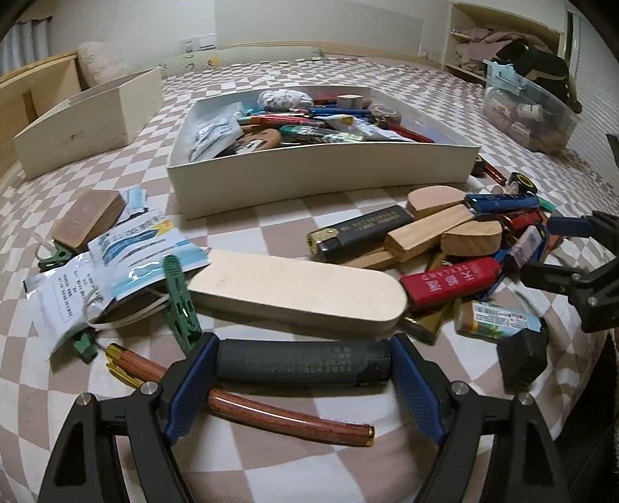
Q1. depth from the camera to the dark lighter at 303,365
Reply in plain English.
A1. The distance between the lens and the dark lighter at 303,365 is 9.9cm.

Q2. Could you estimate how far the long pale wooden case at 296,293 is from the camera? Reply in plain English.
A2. The distance between the lens and the long pale wooden case at 296,293 is 12.4cm.

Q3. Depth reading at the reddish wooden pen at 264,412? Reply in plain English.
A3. In camera coordinates, the reddish wooden pen at 264,412 has a depth of 8.6cm.

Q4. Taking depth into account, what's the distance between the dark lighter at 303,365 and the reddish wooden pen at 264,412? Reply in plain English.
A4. The dark lighter at 303,365 and the reddish wooden pen at 264,412 sit about 2.6cm from each other.

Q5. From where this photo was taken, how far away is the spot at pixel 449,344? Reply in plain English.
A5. The spot at pixel 449,344 lies at roughly 11.7cm from the camera.

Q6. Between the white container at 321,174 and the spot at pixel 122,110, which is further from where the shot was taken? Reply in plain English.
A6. Between the spot at pixel 122,110 and the white container at 321,174, the one lying at greater depth is the spot at pixel 122,110.

